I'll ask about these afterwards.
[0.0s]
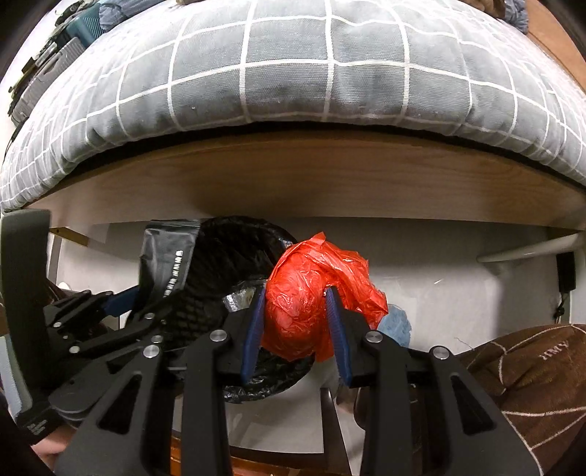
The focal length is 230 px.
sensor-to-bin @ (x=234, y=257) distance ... 41.9 cm.
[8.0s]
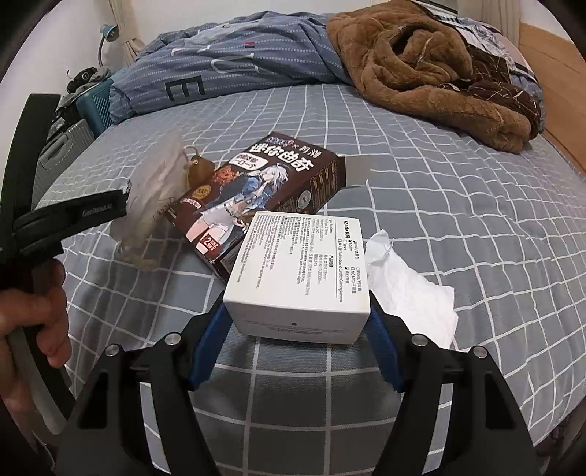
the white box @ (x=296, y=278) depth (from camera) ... 10.8 cm.
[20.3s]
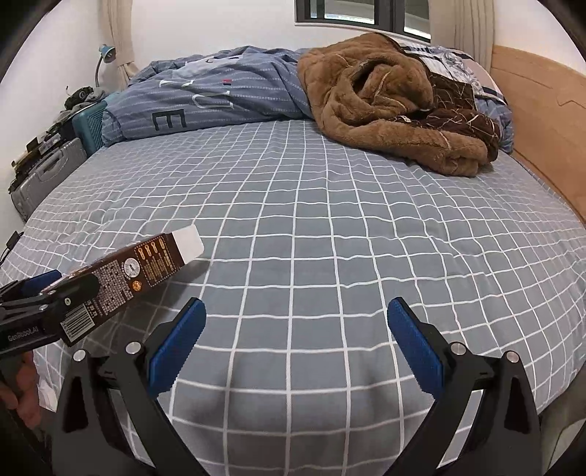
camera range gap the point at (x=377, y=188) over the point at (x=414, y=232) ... 8.5 cm.
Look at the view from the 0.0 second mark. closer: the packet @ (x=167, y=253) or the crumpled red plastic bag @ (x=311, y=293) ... The crumpled red plastic bag.
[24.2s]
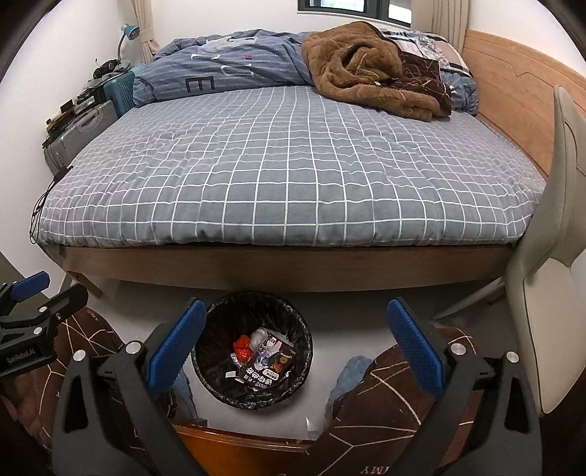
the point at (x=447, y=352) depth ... 6.3 cm.
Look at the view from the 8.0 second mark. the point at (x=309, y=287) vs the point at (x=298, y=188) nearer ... The point at (x=309, y=287).
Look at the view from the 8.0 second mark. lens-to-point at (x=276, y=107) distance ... 46.9 cm.
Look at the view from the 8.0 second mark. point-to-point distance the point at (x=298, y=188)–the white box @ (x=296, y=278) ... 9.2 cm.
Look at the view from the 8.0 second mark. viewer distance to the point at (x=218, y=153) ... 32.5 cm.
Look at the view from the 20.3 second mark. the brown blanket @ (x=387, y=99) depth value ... 51.0 cm.
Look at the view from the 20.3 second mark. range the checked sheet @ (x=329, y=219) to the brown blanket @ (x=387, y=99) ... 46.5 cm.
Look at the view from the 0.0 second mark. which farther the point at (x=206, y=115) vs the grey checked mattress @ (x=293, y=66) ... The point at (x=206, y=115).
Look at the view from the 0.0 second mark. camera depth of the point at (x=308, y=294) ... 11.4 cm.
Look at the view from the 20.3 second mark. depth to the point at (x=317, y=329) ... 19.7 cm.
